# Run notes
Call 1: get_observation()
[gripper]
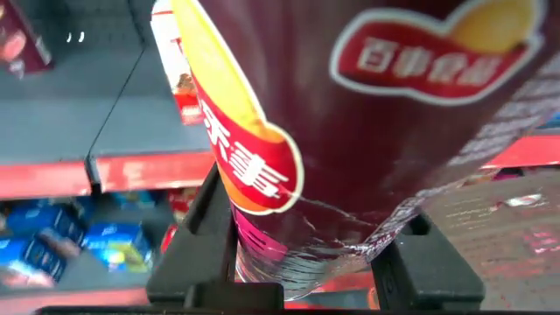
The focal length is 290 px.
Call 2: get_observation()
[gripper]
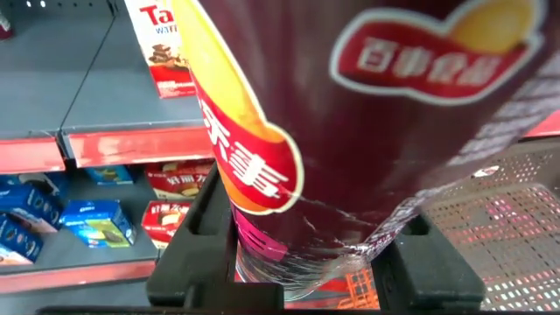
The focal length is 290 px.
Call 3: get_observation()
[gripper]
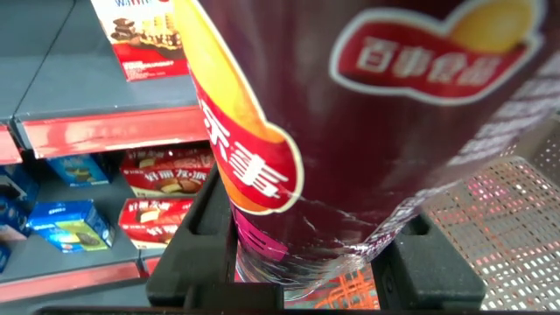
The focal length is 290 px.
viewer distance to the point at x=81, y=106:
12.6 inches
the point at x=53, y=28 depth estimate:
16.4 inches
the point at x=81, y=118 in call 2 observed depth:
13.8 inches
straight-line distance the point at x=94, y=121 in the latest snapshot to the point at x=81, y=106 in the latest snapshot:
1.0 inches
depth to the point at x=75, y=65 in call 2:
16.1 inches
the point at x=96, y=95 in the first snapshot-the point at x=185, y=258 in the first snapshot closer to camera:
the point at x=185, y=258 in the first snapshot
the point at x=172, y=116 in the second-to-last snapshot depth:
14.3 inches
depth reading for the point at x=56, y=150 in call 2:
13.2 inches
